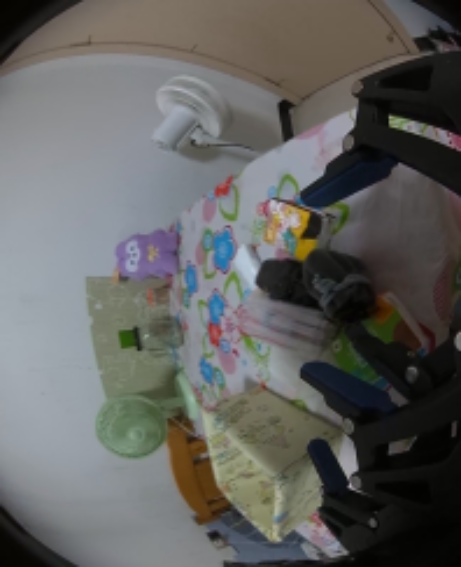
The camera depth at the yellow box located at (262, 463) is 15.1 cm.
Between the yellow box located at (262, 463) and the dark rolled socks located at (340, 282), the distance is 17.3 cm.
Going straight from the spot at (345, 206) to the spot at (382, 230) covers 4.4 cm.
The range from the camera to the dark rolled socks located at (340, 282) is 13.7 cm.
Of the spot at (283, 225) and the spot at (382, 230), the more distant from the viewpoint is the spot at (283, 225).
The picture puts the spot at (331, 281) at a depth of 14.1 cm.
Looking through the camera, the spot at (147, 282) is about 68.5 cm away.
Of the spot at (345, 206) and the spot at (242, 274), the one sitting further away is the spot at (242, 274).
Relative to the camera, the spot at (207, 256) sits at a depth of 42.6 cm.
